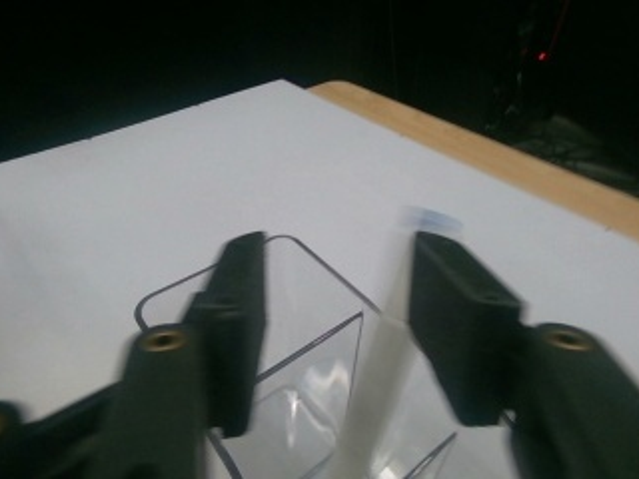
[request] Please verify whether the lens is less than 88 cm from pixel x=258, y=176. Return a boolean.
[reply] True
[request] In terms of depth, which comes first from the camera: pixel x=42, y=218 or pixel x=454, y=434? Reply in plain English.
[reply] Checking pixel x=42, y=218 against pixel x=454, y=434, the one with less depth is pixel x=454, y=434.
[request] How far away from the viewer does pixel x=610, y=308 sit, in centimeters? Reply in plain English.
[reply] The distance from the camera to pixel x=610, y=308 is 28.2 cm.
